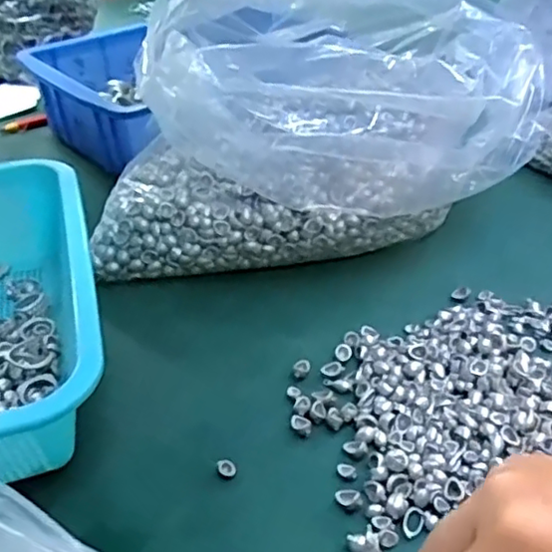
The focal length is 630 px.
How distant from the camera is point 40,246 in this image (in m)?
0.50

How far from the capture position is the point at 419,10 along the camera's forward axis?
51.2cm

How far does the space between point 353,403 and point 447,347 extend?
7.7 centimetres

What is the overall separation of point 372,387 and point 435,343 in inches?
2.24

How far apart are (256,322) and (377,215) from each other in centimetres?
11.4

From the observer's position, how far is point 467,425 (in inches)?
13.65

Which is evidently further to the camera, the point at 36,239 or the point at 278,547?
the point at 36,239

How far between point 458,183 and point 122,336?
25.9 centimetres

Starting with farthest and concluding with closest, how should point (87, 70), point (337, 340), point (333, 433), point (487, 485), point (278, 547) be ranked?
point (87, 70) → point (337, 340) → point (333, 433) → point (278, 547) → point (487, 485)

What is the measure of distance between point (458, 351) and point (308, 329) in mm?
100

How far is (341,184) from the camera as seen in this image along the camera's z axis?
0.44 metres

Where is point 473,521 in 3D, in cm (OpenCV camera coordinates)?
(7.6, 9.5, 23.8)

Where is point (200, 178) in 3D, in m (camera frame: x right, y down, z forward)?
(-0.056, -0.072, 0.473)

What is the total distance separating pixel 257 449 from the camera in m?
0.35

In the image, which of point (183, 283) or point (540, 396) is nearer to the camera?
point (540, 396)

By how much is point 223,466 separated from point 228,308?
0.13 meters

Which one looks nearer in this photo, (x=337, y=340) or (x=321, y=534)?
(x=321, y=534)

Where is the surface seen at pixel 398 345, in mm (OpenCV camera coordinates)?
(80, 45, 407)

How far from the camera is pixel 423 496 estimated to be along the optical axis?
316 millimetres

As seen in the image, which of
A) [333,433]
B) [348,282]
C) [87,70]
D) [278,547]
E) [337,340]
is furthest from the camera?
[87,70]

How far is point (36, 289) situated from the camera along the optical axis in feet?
1.52

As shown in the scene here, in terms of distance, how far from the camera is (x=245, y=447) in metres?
0.35

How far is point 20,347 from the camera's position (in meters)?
0.40
